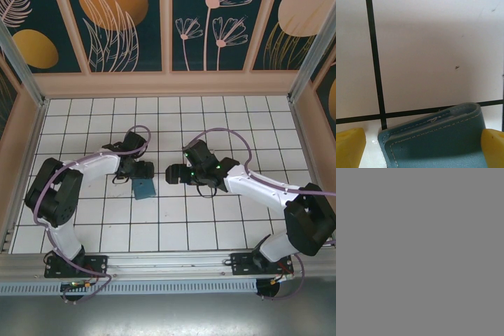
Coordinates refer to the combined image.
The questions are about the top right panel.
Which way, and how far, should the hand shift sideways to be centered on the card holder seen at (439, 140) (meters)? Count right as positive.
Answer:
0.010
